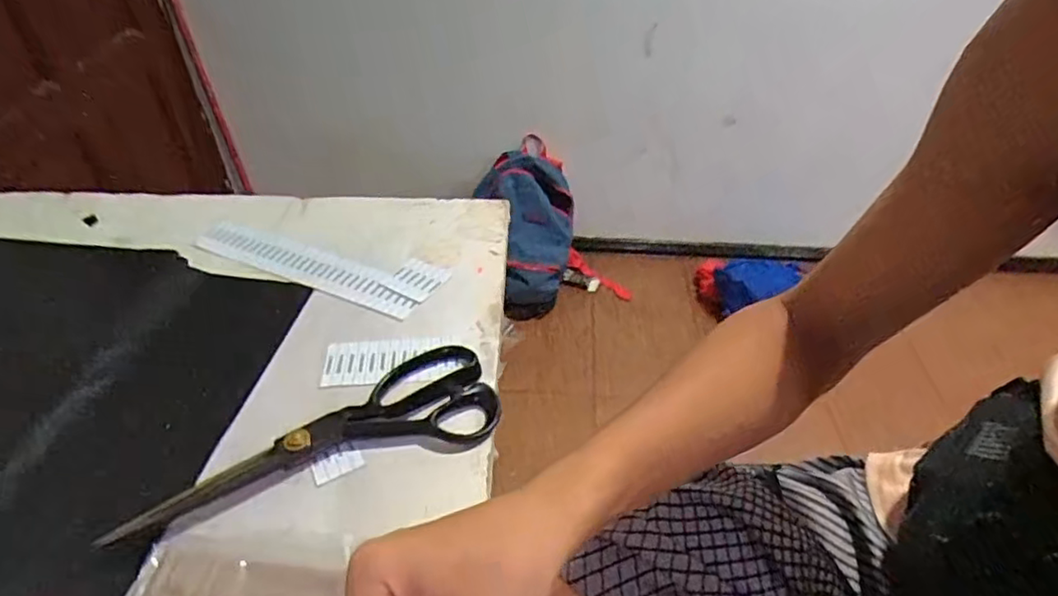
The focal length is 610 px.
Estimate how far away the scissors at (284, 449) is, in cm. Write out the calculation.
Edge pixels: (93, 543), (494, 428)
True size across the line of sight ≈ 27.7 cm
Size in the image = √((494 − 93)² + (543 − 428)²) = 417 px
Depth = focal length × true size / size in the image = 610 × 27.7 / 417 = 40.5 cm
